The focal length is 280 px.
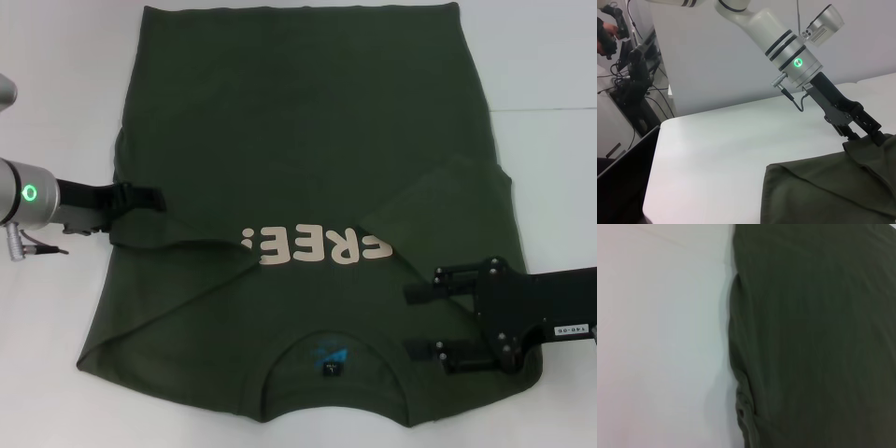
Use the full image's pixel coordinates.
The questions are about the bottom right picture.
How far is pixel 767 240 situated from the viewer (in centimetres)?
34.6

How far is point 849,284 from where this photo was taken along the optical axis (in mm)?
385

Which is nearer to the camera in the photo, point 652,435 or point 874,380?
point 652,435

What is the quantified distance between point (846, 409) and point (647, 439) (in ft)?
0.601

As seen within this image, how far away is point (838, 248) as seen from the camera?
0.418 m

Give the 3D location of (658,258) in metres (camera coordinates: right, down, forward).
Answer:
(-0.076, -0.071, 0.257)

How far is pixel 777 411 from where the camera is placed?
9.28 inches

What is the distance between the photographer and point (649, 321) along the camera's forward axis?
22.3 centimetres

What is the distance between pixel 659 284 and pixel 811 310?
168mm

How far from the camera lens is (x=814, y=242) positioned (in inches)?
15.56

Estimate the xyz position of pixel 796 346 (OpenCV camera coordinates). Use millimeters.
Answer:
(53, 9, 283)

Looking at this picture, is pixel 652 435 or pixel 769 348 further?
pixel 769 348

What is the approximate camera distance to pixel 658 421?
7.53 inches

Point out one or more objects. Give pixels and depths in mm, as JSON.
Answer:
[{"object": "shirt", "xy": [811, 336], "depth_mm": 301}]

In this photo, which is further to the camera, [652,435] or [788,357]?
[788,357]

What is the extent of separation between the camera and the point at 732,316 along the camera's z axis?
26.4cm

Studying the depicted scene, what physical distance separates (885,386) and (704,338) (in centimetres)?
21.1

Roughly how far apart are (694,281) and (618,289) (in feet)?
0.219
